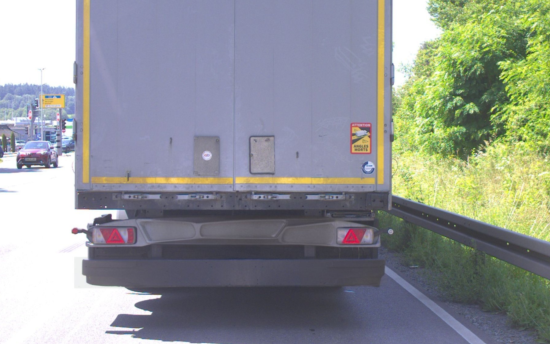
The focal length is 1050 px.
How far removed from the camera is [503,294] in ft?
32.2

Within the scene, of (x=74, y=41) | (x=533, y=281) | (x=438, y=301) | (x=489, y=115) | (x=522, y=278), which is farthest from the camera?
(x=489, y=115)

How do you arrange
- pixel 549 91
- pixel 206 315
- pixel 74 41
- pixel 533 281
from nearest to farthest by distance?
pixel 74 41, pixel 533 281, pixel 206 315, pixel 549 91

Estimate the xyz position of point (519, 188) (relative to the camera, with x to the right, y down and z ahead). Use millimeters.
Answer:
(4431, 289, 19041)

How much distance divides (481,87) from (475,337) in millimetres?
21448

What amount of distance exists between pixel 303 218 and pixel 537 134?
15.5 m

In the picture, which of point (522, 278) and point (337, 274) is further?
point (522, 278)

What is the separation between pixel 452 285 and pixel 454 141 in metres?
19.0

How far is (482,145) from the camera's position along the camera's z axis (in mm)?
29423

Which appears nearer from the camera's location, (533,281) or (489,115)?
(533,281)

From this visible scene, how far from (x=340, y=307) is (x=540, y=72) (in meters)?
17.4

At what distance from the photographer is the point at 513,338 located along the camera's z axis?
28.2 ft

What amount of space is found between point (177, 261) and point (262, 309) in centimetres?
118

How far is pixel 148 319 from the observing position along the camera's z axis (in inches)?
353

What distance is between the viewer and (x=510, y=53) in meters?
28.6

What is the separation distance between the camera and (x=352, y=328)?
28.6 feet

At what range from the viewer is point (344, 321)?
8830mm

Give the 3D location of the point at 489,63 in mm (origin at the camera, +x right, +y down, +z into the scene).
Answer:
(5849, -2943, 28595)

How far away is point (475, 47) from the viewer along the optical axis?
29.1 m

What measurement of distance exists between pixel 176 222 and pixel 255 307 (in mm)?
1104

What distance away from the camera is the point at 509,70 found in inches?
1139

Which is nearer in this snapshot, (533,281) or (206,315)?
(533,281)

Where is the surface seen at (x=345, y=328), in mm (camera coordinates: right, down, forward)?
(582, 1291, 8703)
